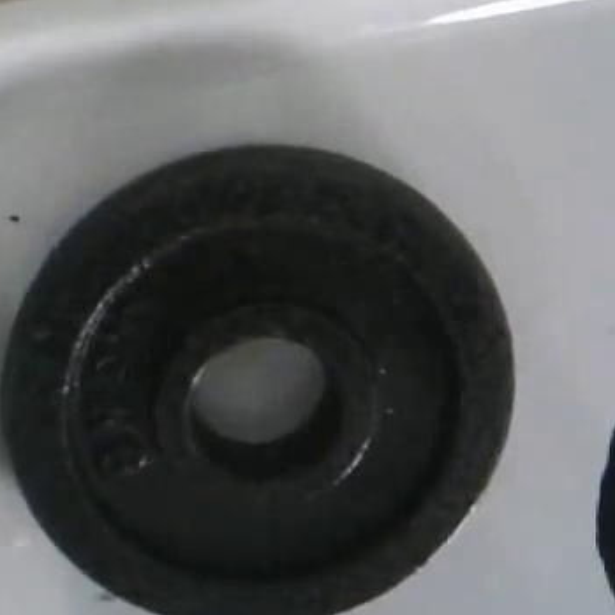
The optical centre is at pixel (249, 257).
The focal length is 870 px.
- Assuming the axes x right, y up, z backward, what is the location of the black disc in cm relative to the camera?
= (-0.3, 0.1, -14.7)
